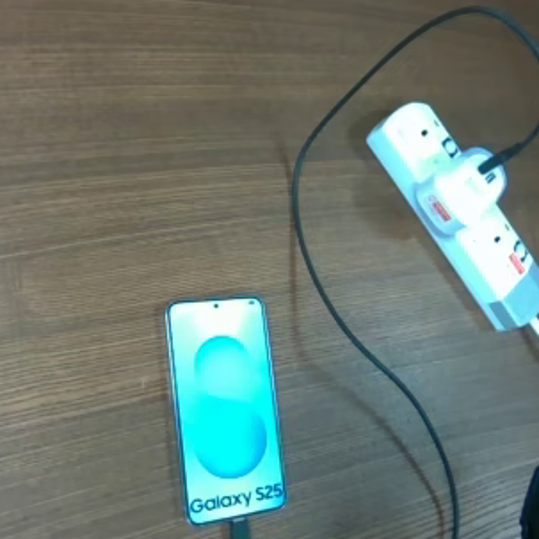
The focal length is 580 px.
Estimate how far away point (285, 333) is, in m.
0.423
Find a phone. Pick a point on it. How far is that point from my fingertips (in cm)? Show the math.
Where the fingertips would meet: pixel (246, 494), depth ≈ 9.5 cm
Phone: pixel (225, 402), depth ≈ 38.8 cm
Forward = object depth − fingertip depth = 38.8 − 9.5 = 29.3 cm
Right of the fingertips ≈ -1.7 cm
Down from the fingertips ≈ 4.2 cm
Total distance = √(forward² + right² + down²) = √(29.3² + (-1.7)² + 4.2²) = 29.6 cm
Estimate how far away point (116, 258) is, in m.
0.389
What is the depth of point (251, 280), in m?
0.421
